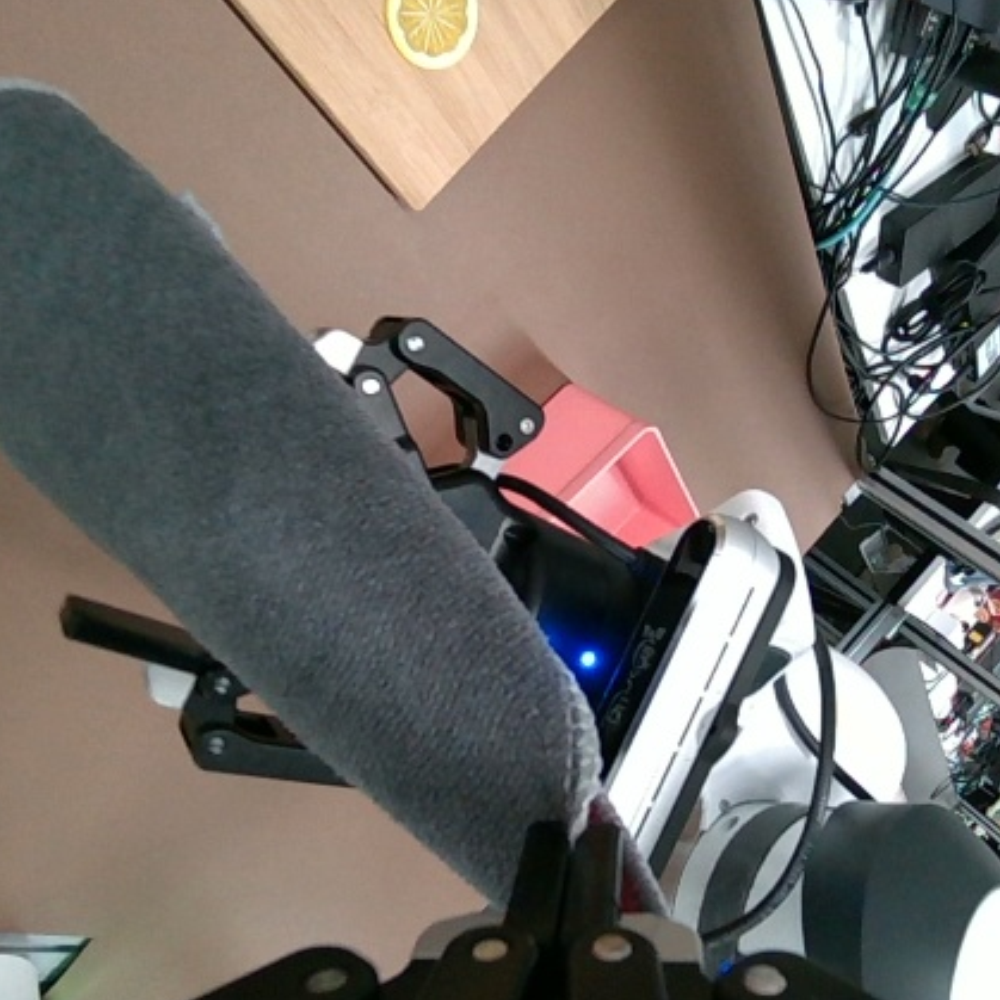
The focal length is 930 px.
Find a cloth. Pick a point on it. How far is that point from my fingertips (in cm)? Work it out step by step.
Where the fingertips would meet: at (572, 877), depth ≈ 16.4 cm
Cloth: at (196, 423), depth ≈ 16.8 cm
Forward = object depth - fingertip depth = 16.8 - 16.4 = 0.4 cm
Right of the fingertips ≈ -6.9 cm
Down from the fingertips ≈ -8.1 cm
Distance = sqrt(forward^2 + right^2 + down^2) = sqrt(0.4^2 + (-6.9)^2 + (-8.1)^2) = 10.6 cm
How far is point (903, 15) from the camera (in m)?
0.824
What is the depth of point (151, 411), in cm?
16.7
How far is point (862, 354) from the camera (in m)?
1.158
